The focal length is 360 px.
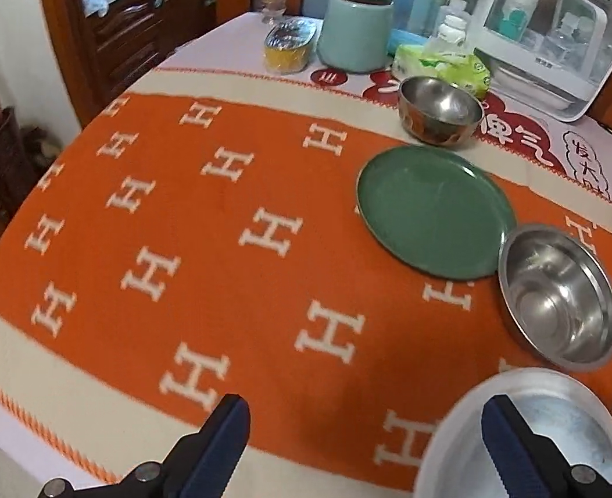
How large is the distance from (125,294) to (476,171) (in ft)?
1.289

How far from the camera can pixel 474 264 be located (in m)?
0.319

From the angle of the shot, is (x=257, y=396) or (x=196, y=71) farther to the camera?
(x=196, y=71)

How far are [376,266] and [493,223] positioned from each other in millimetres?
145

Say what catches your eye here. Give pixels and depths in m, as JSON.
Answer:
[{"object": "yellow tin", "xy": [289, 49], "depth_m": 0.481}, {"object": "flat green plate", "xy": [436, 212], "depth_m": 0.356}, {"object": "green tissue pack", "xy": [439, 65], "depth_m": 0.455}, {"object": "mint canister", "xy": [354, 31], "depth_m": 0.463}, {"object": "large steel bowl", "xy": [560, 299], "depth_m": 0.301}]

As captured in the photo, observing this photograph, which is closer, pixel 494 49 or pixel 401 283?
pixel 401 283

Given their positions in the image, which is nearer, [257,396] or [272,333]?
[257,396]

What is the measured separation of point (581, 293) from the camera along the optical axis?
11.33 inches

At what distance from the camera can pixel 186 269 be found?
0.314 meters

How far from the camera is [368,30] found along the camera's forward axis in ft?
1.517

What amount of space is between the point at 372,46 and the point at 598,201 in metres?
0.419

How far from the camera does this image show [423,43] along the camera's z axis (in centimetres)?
53.0

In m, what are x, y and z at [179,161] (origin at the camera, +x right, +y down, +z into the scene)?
(-0.148, -0.105, 0.393)

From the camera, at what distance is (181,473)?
70 millimetres

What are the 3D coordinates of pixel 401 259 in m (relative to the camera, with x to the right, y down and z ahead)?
(0.085, 0.008, 0.315)

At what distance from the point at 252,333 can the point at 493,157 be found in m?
0.382

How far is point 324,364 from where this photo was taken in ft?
0.881

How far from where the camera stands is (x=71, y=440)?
222mm
